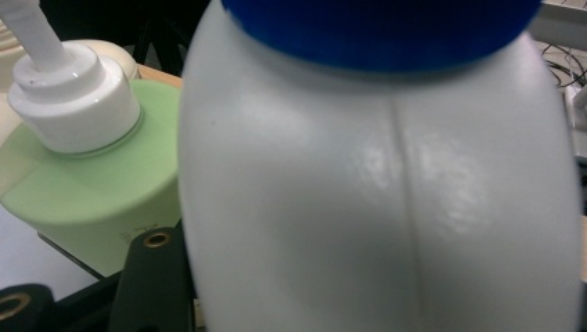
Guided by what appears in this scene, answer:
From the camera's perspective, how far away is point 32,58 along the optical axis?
3.66 inches

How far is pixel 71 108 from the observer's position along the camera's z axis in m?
0.098

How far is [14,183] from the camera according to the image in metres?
0.107

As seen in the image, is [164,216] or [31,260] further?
[31,260]

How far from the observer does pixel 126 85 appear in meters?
0.113

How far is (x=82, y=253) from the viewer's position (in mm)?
110

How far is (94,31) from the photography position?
4.233 ft

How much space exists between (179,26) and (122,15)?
0.801 feet

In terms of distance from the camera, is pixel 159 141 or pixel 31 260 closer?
pixel 159 141

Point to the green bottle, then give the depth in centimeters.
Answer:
(90,187), 10.5 centimeters

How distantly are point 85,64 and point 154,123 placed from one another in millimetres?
28

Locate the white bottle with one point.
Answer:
(388, 187)

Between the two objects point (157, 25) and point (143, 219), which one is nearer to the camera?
point (143, 219)

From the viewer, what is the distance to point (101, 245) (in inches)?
4.15

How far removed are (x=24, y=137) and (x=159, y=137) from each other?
56mm

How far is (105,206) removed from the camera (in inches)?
4.03

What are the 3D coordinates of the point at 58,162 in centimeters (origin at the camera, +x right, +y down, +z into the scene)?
(-8.5, -0.1, 10.9)

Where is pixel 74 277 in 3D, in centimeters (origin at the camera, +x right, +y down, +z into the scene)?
(-19.6, 10.0, 26.8)

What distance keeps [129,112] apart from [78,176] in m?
0.029
